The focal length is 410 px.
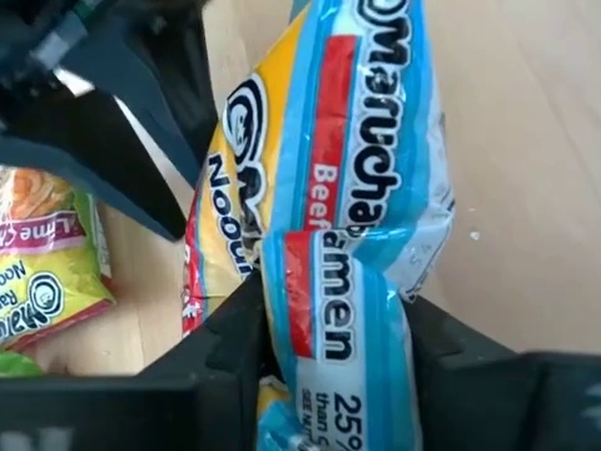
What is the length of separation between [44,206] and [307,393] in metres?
0.180

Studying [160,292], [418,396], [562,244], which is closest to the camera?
[418,396]

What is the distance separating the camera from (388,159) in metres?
0.080

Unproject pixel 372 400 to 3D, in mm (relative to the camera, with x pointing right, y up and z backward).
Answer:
(12, -31, -73)

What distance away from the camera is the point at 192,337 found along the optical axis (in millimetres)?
69

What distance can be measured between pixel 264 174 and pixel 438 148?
0.035m

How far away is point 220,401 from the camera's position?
0.048 m

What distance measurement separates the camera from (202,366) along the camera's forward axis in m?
0.060

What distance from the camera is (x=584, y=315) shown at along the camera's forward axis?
4.53 inches

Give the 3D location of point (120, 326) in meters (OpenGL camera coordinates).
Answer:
(-0.091, -0.051, -0.200)

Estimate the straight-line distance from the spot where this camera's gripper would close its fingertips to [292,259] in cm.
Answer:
3.3

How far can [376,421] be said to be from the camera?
0.073 meters

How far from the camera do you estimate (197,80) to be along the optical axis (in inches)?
5.44

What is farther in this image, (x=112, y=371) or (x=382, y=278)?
(x=112, y=371)

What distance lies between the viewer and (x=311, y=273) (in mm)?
77

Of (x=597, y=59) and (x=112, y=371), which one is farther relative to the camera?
(x=112, y=371)

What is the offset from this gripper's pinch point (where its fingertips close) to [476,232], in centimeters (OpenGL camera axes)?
(5.2, 1.6, -2.0)

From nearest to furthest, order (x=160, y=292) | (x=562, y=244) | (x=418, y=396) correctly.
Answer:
(x=418, y=396)
(x=562, y=244)
(x=160, y=292)

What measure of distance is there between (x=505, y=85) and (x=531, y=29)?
18 millimetres

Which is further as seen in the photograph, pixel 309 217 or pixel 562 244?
pixel 562 244

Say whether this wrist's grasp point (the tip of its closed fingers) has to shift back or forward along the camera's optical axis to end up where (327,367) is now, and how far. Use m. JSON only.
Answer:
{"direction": "back", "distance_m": 0.034}

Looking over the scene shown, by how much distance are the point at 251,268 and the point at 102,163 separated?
8.3cm

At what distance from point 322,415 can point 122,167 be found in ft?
0.393

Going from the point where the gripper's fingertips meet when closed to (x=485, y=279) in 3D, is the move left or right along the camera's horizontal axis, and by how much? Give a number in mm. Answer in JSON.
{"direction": "right", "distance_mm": 54}

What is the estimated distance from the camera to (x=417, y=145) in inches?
3.16

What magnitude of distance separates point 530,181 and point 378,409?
0.286 feet

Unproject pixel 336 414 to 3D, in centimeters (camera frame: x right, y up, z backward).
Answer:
(0.6, -3.5, -7.6)
